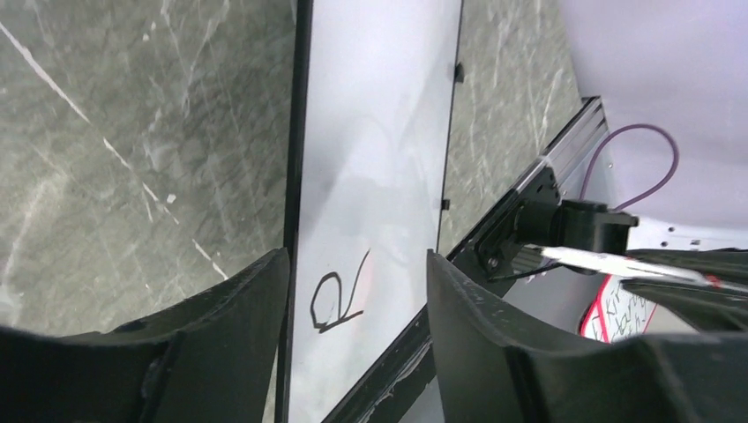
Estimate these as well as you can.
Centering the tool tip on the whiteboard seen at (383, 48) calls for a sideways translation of 1.1 centimeters to the right.
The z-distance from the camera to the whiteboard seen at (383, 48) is 22.8 centimeters.
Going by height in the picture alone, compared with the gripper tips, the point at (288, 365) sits lower.
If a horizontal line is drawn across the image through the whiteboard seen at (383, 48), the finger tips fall below it.
